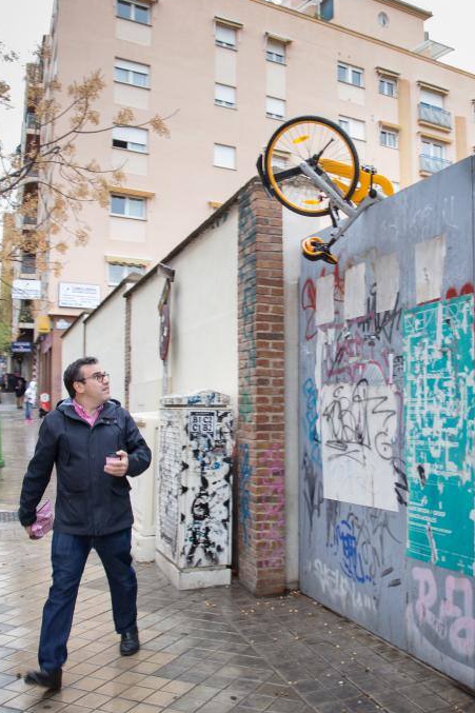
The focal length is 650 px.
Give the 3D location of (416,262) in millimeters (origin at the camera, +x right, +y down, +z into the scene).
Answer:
(1076, -564, 3887)

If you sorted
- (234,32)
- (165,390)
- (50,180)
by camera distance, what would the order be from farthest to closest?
1. (234,32)
2. (50,180)
3. (165,390)

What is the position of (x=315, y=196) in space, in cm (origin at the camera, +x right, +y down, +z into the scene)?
(65, -134, 538)

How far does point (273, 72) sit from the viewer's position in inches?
1169

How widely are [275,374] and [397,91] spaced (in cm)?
3301

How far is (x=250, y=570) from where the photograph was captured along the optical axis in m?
5.26

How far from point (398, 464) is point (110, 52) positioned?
26.0 metres

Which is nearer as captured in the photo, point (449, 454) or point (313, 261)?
point (449, 454)

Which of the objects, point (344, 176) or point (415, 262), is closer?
point (415, 262)

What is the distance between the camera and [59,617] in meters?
3.60

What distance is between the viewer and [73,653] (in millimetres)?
4079

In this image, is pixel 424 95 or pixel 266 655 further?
pixel 424 95

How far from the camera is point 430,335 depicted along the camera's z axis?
373cm

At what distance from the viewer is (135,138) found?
26079mm

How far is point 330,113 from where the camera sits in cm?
3100

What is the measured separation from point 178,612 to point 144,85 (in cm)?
2556

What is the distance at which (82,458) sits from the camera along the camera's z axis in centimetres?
374

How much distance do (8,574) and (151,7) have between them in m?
26.7

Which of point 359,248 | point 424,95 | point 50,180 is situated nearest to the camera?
point 359,248

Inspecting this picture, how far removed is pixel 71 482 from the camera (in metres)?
3.73

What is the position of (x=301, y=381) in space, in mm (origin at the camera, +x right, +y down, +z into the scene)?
(526, 206, 5310)

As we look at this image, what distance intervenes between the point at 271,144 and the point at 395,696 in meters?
3.67

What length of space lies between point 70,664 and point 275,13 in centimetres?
3163
